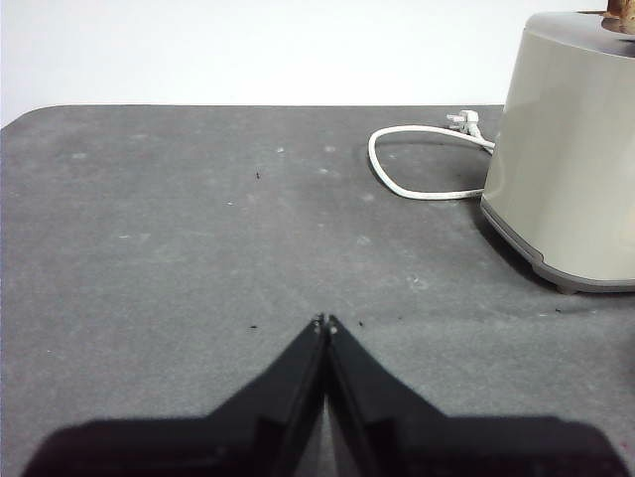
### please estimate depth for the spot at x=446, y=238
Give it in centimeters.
41.5 centimeters.

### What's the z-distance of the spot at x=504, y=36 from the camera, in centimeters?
75.2 centimeters.

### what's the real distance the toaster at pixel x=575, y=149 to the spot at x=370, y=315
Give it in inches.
6.9 inches.

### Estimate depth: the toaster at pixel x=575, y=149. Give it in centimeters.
29.7 centimeters.

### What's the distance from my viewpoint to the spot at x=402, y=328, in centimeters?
31.2 centimeters.

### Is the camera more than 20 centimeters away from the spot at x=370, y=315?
Yes.

